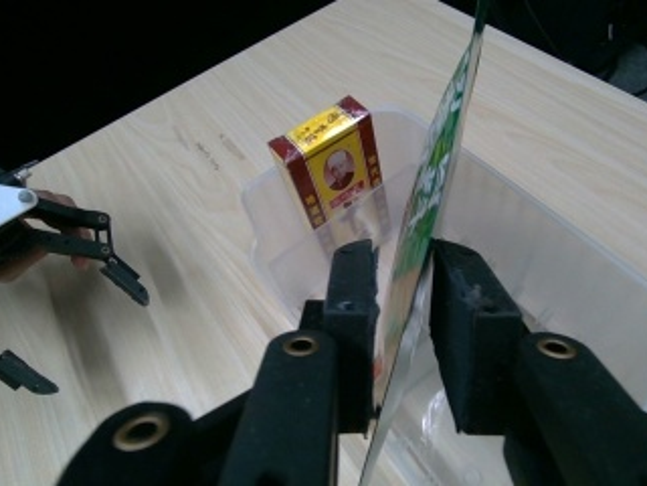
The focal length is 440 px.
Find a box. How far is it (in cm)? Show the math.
Location: (326, 152)
Edges: (291, 185), (373, 137)
Apparent span = √((373 − 291)² + (185 − 137)²) = 95 px
True span ≈ 5.7 cm
Depth = focal length × true span / apparent span = 440 × 5.7 / 95 = 26.4 cm
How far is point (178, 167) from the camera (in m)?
0.443
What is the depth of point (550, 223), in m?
0.244
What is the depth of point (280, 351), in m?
0.068
